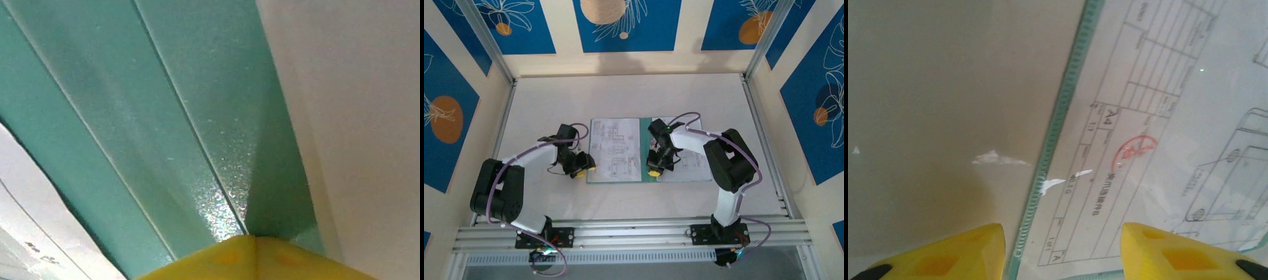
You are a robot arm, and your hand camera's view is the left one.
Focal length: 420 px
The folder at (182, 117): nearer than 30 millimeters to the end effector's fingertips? Nope.
